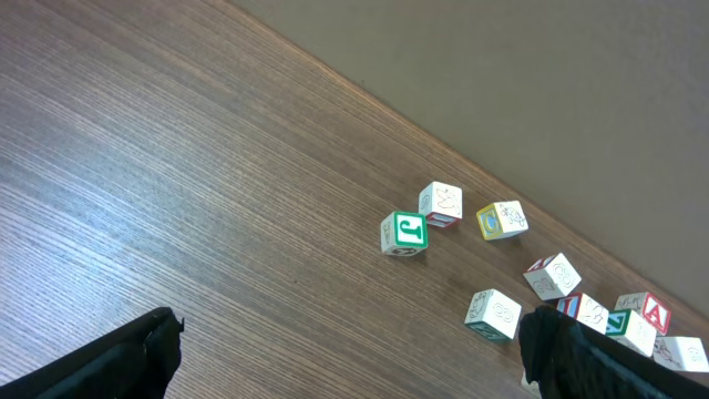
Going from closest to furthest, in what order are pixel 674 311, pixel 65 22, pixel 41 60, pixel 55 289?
pixel 55 289 < pixel 41 60 < pixel 65 22 < pixel 674 311

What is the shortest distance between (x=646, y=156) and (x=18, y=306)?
1.579ft

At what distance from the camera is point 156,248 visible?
26.7cm

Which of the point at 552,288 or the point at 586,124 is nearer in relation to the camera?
the point at 586,124

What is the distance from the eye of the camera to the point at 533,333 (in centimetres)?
9.6

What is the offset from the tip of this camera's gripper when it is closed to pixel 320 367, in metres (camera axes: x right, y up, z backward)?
(-0.025, -0.091, -0.173)

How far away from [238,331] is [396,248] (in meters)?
0.137

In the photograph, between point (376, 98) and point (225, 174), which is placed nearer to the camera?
point (225, 174)

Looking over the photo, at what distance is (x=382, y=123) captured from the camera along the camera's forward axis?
0.377 meters

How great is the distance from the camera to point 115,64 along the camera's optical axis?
31.6 centimetres

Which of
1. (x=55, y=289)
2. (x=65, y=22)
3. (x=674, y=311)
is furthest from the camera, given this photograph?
(x=674, y=311)

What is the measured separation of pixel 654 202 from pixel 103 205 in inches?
18.58

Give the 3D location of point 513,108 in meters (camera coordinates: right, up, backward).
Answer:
(0.144, 0.084, -0.327)

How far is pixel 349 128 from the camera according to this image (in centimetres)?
36.2

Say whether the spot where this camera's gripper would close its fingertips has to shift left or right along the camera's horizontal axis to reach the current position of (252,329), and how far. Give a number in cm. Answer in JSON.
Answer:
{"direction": "left", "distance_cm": 7.5}

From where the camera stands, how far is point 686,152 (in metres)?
0.283

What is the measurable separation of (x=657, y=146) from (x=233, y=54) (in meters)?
0.388

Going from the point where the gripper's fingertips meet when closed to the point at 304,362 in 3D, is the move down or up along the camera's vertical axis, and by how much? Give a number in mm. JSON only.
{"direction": "down", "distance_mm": 87}

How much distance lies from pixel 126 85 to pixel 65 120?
55 mm

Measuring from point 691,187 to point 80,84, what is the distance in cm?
52.6

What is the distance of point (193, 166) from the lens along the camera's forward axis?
30.0 cm

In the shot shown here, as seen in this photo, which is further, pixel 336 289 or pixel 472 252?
pixel 472 252

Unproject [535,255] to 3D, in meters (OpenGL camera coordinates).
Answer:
(0.184, -0.057, -0.366)

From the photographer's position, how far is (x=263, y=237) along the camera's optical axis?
29.3 cm

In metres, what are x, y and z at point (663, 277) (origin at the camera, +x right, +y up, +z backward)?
(0.344, -0.087, -0.398)

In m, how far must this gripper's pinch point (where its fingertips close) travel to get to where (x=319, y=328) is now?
0.196

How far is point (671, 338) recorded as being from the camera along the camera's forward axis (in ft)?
1.125
